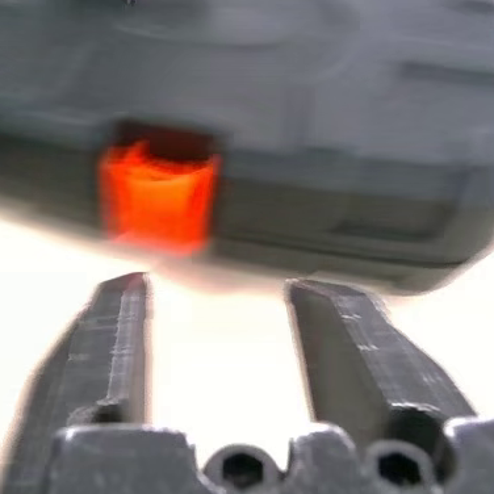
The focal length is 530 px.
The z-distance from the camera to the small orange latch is 6 inches.
